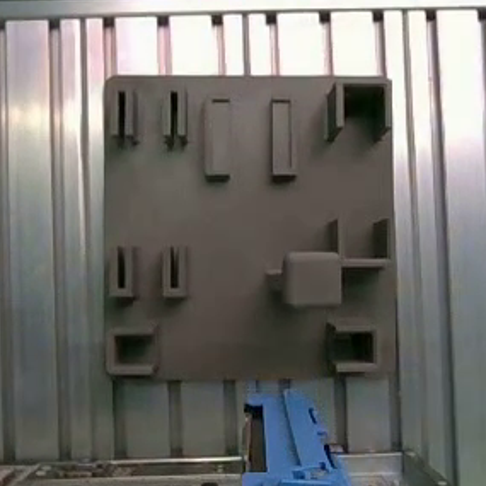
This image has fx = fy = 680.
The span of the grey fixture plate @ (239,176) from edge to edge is 7.8in.
